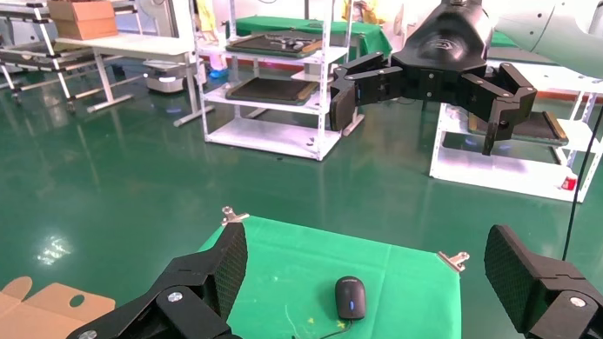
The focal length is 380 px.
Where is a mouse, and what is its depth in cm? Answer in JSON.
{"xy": [350, 298], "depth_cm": 72.9}
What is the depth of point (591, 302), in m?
0.10
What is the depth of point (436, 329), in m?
0.72
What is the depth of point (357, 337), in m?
0.69
